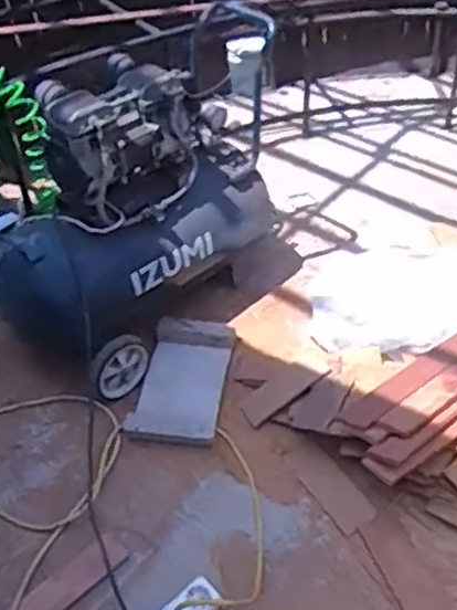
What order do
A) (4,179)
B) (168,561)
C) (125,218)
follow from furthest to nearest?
(4,179) → (125,218) → (168,561)

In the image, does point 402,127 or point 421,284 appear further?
point 402,127

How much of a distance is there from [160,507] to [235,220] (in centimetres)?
64.4

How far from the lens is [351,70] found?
8.461ft

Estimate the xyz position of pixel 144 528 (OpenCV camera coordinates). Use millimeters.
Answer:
(-155, 409, 1331)

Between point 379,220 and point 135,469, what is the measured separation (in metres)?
0.963

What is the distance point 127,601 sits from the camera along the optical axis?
122.5cm

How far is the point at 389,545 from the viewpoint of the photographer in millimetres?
1273

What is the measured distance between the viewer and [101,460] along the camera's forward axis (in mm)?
1413

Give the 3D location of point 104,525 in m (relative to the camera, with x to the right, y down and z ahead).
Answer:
(-0.228, 0.402, 1.329)

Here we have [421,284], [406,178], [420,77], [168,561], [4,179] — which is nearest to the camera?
[168,561]

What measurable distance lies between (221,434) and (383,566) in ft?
1.273

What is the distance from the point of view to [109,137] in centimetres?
134.3

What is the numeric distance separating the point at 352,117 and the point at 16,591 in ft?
5.866

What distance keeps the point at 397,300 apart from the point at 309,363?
0.278 metres

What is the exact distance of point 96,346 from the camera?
4.870 feet

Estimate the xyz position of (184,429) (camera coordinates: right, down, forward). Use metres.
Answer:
(-0.087, 0.248, 1.444)

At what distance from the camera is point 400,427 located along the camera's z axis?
1278 millimetres

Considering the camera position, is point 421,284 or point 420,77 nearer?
point 421,284

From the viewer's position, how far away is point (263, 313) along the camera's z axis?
5.645 ft

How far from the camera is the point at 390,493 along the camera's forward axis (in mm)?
1318

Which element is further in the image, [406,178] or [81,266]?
[406,178]

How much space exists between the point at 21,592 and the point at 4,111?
107.5 centimetres
